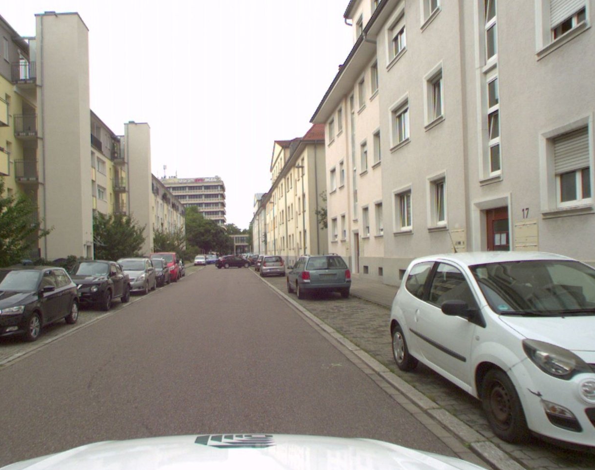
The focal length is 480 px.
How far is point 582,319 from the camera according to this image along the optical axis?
4.07 metres

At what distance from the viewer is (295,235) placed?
47603 mm

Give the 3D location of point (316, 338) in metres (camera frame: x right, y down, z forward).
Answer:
(0.27, 1.84, 8.62)

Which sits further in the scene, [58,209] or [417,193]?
[58,209]

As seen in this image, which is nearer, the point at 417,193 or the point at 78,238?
the point at 417,193

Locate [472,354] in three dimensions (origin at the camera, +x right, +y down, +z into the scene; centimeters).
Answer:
(150, 104, 445)

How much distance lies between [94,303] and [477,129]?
11612 millimetres

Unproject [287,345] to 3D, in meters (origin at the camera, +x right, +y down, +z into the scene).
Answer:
(-0.21, 1.83, 7.94)

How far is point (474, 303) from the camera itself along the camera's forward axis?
5454mm

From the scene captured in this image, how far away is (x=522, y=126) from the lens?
10.8 metres

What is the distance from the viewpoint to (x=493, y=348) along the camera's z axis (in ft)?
13.6

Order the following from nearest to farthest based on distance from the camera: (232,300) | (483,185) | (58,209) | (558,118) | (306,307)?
(558,118), (483,185), (306,307), (232,300), (58,209)

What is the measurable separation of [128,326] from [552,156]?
9.46 meters

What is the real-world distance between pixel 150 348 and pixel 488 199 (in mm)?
8760

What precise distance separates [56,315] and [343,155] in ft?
66.7

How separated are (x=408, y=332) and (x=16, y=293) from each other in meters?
7.61

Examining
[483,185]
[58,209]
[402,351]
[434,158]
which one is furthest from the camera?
[58,209]

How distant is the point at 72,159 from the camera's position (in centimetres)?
2728

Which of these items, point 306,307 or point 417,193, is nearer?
point 306,307

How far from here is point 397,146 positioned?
18034 millimetres

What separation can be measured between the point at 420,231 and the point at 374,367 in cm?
1034

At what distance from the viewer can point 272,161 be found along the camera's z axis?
66480 millimetres

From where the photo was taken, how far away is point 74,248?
27077mm
